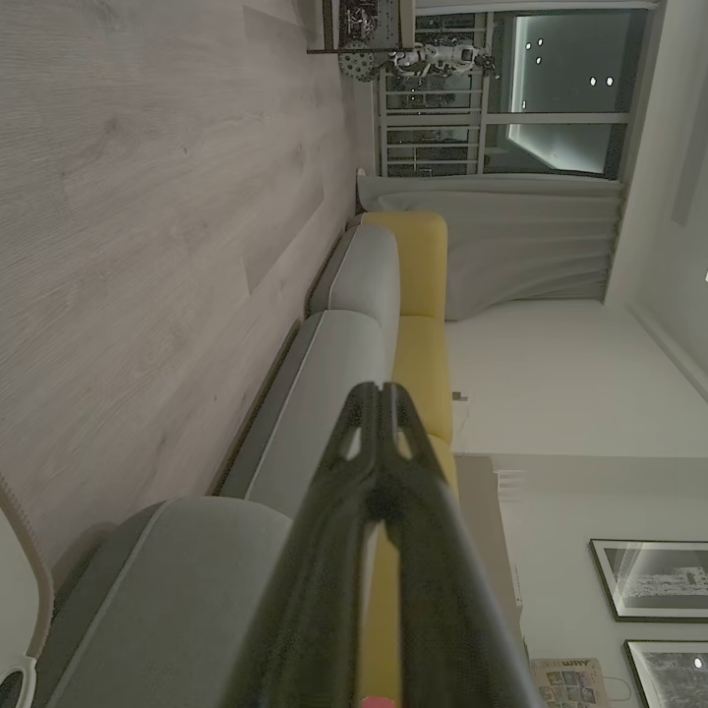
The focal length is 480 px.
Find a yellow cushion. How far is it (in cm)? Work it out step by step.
Pixel: (418, 227)
Opposite edges: (405, 211), (405, 315)
Apparent span = 315 − 211 = 104 px
Physical span ≈ 64.4 cm
Distance from the camera = focal length × physical span / apparent span = 480 × 64.4 / 104 = 297.2 cm
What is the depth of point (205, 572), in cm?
60.6
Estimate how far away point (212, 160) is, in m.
1.123
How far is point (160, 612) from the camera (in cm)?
56.0
